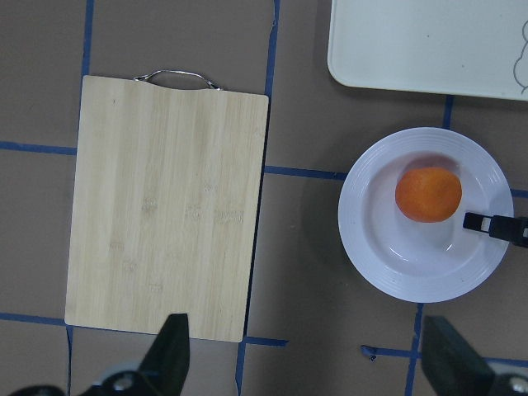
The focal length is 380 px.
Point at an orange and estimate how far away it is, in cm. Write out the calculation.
Position in the image: (427, 191)
Edges: (428, 167), (428, 222)
Size in pixels = 222 − 167 = 55 px
Actual size ≈ 6.8 cm
Depth = focal length × actual size ÷ size in pixels = 380 × 6.8 ÷ 55 = 47.0 cm
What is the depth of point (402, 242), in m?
0.52
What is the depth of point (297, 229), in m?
0.53
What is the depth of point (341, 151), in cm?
51.8
